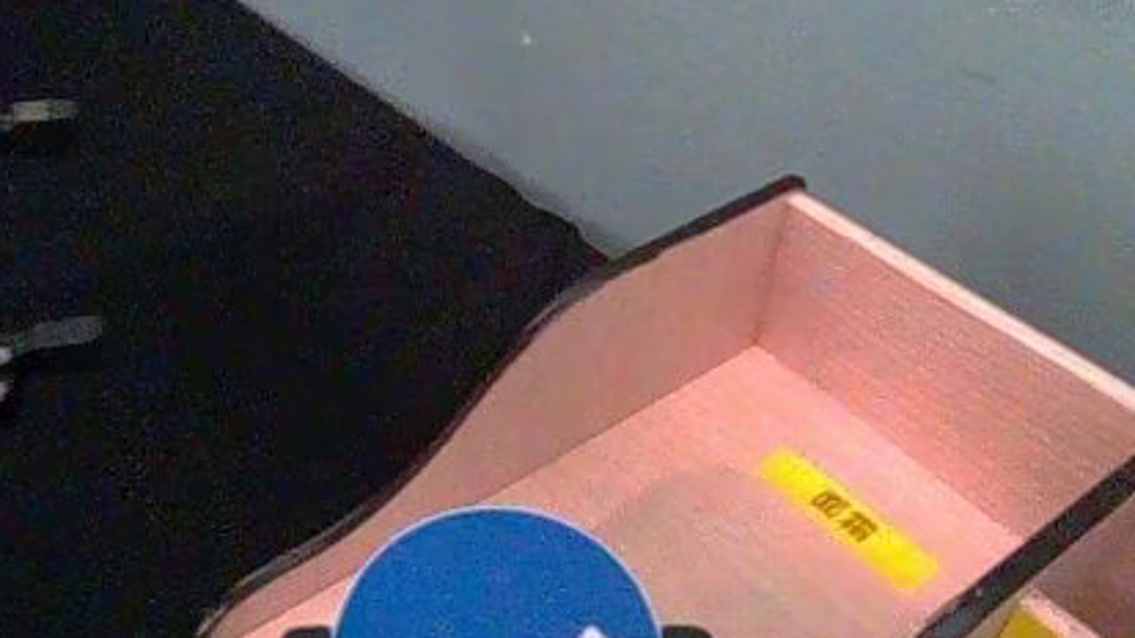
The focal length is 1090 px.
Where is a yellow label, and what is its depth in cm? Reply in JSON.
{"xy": [858, 529], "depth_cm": 27.2}
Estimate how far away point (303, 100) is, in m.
0.606
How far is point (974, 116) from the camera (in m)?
0.325
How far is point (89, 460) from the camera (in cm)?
40.8
